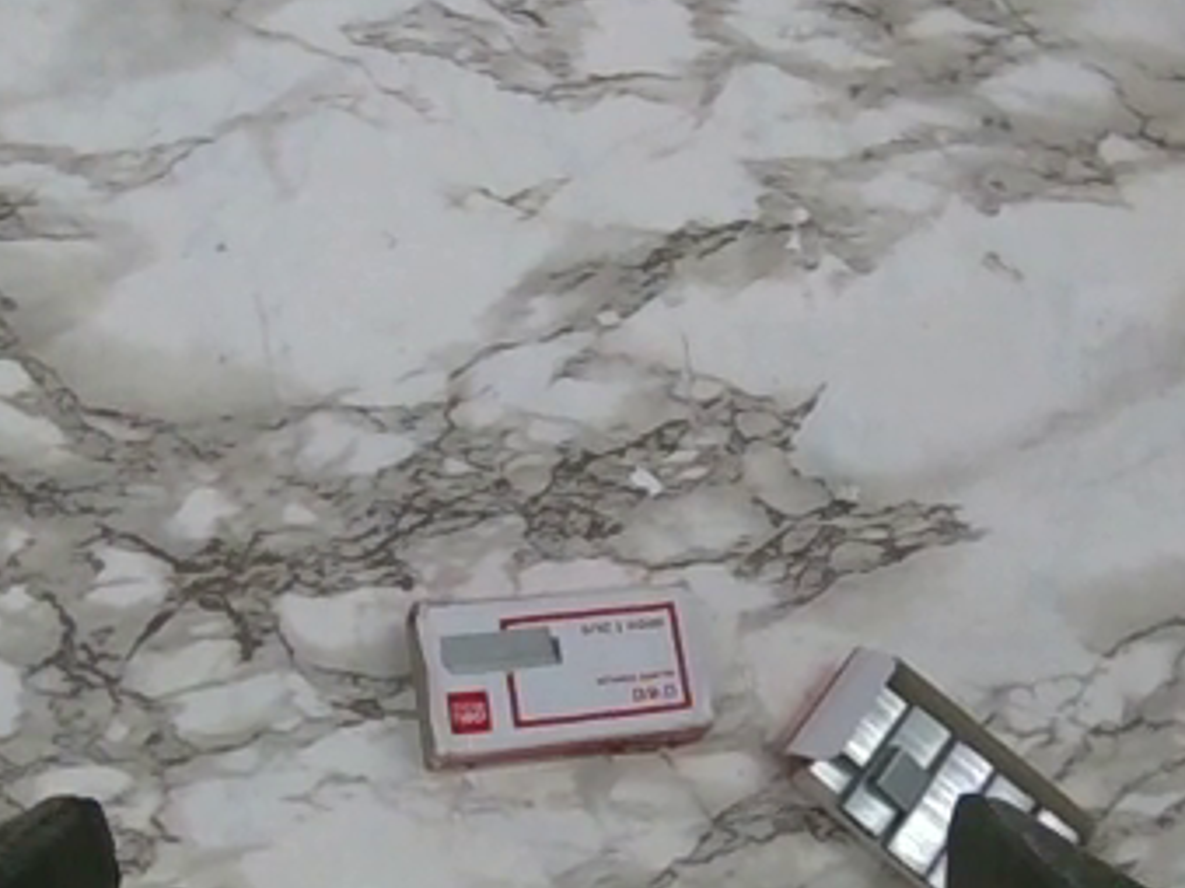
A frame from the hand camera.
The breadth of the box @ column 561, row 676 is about 38 mm.
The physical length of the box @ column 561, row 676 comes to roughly 69 mm.
